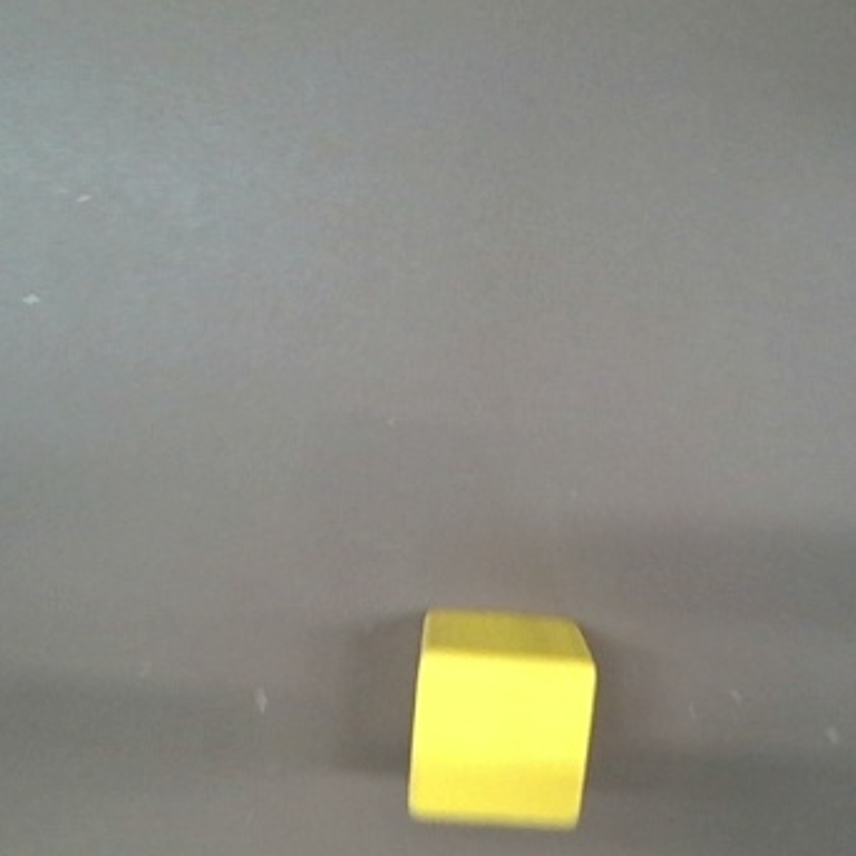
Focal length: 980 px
Operator: the yellow block how wide
Robot: 4.9 centimeters
Operator: Tell me the distance from the camera to the yellow block.
Robot: 27.3 centimeters
